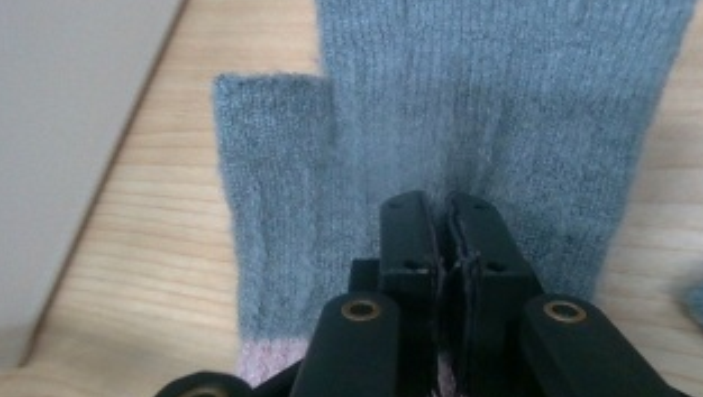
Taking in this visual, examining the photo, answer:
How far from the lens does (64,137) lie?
7.96 inches

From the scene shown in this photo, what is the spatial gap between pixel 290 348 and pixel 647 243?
0.105 m

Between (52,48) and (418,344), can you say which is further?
(52,48)

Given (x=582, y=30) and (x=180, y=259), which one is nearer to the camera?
(x=582, y=30)

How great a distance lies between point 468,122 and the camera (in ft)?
0.359

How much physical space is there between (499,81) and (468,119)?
11mm

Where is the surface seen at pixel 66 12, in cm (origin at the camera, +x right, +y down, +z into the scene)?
(-11.0, -7.2, 19.8)

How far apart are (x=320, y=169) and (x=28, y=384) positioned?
0.522ft

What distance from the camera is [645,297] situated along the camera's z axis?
0.410 feet

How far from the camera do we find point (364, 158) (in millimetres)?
108

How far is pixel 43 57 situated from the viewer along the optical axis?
0.632 ft

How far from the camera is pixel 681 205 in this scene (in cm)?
13.1

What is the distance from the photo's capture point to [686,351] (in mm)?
117

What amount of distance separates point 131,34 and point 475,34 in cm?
17.4

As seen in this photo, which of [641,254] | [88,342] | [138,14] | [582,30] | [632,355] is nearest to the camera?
[632,355]

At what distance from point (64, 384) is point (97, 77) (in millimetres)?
123

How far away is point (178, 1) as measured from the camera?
0.811 ft

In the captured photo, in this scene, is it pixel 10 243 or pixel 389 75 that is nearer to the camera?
pixel 389 75

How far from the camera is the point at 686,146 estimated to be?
136 millimetres

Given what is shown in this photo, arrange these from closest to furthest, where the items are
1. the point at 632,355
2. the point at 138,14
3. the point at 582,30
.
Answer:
1. the point at 632,355
2. the point at 582,30
3. the point at 138,14

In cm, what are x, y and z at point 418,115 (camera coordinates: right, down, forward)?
(1.5, -1.9, 11.0)

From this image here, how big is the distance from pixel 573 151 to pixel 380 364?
0.071 m

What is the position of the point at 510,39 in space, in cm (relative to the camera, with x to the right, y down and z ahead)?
(3.5, -3.5, 10.6)
